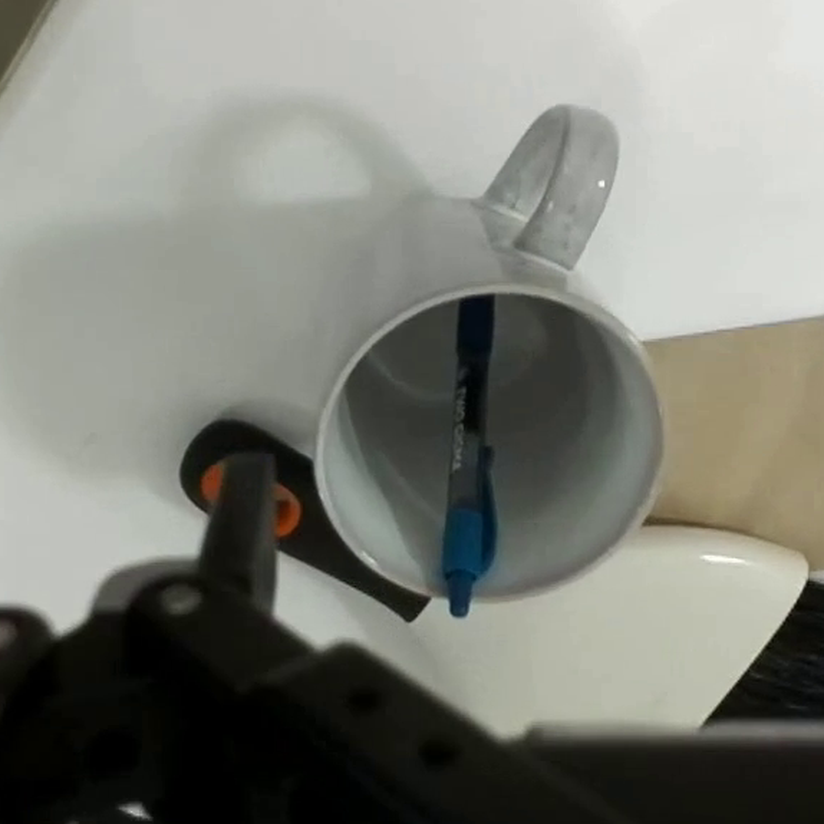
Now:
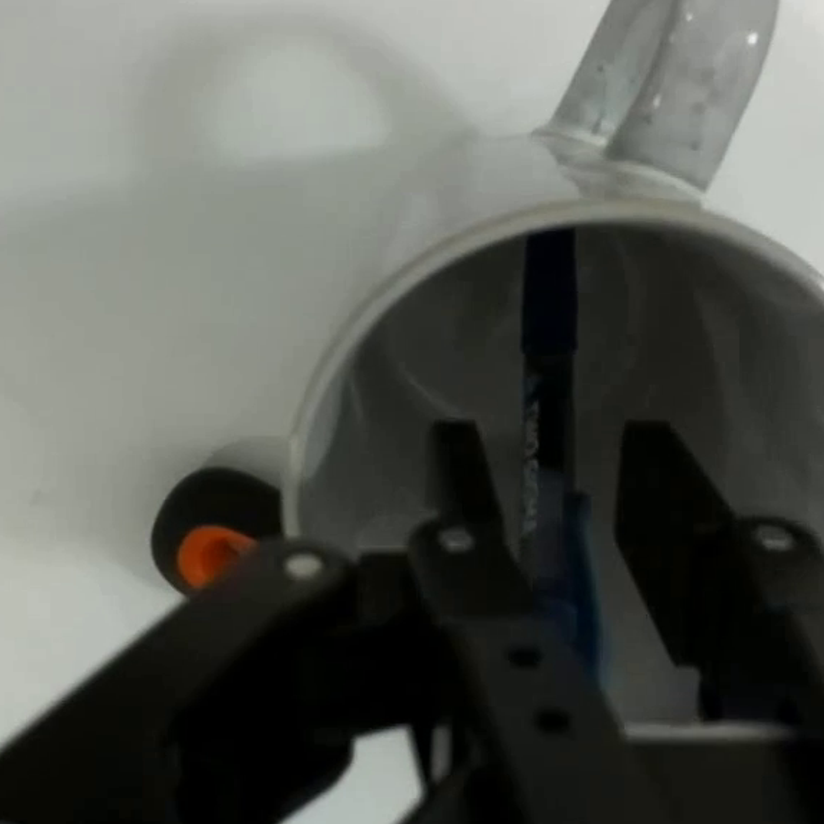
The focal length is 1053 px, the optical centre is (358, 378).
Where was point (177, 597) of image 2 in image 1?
[198, 518]
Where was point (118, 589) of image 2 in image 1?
[153, 508]
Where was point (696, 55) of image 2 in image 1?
[568, 194]
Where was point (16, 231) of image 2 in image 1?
[91, 241]
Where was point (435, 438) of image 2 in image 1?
moved
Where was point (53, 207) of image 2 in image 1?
[120, 225]
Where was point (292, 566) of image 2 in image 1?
on the gripper
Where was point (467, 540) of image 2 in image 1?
on the gripper
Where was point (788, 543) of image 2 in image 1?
on the gripper
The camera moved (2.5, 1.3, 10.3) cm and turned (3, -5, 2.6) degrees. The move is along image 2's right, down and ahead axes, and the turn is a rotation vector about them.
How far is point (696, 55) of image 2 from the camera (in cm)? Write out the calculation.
Same point in image 1: (568, 194)
Lens distortion: small
Without the rotation = (568, 194) rotated by (-3, 5, -2.6) degrees = (656, 236)
Disparity in y = 236 - 55 = 181 px
Pixels from centre = 236 - 378 = -142 px
Depth = (focal length × move down - pixels from centre × move ahead) / disparity = (1053 × 1.3 - (-142) × 10.3) / 181 = (1368.9 - (-1462.6)) / 181 = 2831.5 / 181 = 15.6 cm
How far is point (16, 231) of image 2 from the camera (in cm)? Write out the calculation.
Same point in image 1: (91, 241)
Lens distortion: small
Without the rotation = (91, 241) rotated by (-3, 5, -2.6) degrees = (183, 309)
Disparity in x = 183 - 16 = 167 px
Pixels from centre = 183 - 358 = -175 px
Depth = (focal length × move right - pixels from centre × move ahead) / disparity = (1053 × 2.5 - (-175) × 10.3) / 167 = (2632.5 - (-1802.5)) / 167 = 4435 / 167 = 26.6 cm
